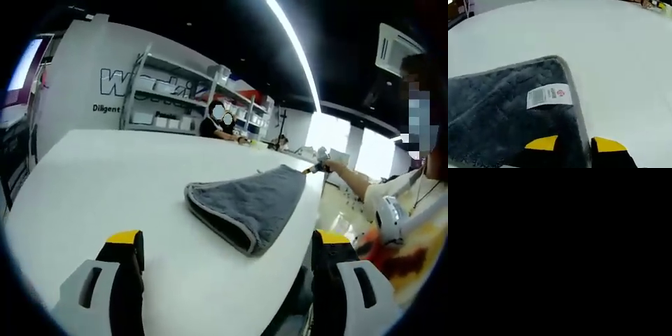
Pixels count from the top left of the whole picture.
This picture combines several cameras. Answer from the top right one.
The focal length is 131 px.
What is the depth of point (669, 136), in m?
0.115
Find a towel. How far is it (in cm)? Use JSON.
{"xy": [485, 109], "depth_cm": 12.7}
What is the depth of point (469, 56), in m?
0.267
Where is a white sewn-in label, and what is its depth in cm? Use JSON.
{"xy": [548, 95], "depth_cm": 14.0}
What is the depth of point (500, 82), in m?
0.156
